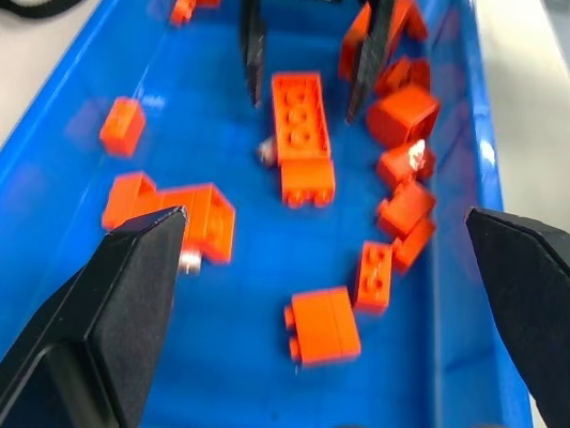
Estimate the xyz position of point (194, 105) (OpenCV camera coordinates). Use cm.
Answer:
(-6.0, -7.2, 27.7)

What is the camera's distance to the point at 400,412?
18.6 cm

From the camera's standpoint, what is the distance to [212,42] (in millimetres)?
308

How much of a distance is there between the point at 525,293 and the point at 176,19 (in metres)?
0.31

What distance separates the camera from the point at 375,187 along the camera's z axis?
0.811 ft

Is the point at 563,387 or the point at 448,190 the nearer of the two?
the point at 563,387

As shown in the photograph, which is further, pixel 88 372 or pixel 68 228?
pixel 68 228

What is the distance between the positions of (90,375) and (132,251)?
20 mm

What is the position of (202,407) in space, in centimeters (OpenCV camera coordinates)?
(-3.6, 8.5, 18.8)

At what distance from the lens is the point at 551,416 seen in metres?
0.07

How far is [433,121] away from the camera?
25.3cm

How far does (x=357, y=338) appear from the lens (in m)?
0.19

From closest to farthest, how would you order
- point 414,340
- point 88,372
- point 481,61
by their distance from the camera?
1. point 88,372
2. point 414,340
3. point 481,61

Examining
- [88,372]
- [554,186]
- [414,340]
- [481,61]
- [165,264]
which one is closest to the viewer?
[88,372]

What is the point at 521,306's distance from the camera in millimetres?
78

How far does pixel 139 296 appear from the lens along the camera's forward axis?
0.07m

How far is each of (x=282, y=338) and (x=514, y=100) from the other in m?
0.24

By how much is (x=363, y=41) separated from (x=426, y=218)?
106mm

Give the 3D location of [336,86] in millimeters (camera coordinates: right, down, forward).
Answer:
(35, -88, 288)

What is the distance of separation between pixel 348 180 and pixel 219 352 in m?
0.12

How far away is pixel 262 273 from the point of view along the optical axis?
0.721ft

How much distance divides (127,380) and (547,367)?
0.07 meters
